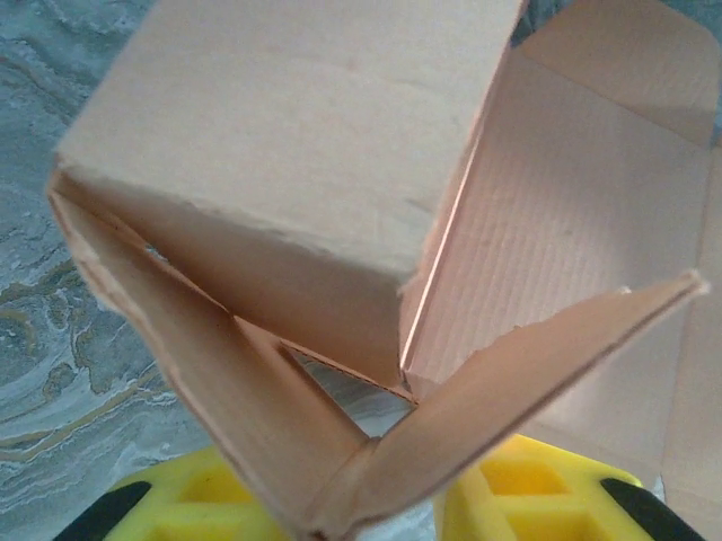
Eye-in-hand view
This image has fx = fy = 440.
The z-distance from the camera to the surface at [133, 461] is 123 millimeters.
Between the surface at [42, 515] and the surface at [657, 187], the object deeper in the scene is the surface at [657, 187].
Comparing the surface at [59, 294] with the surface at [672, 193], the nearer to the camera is the surface at [59, 294].
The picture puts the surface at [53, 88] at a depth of 142 millimeters.
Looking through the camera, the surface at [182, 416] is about 128 millimeters away.
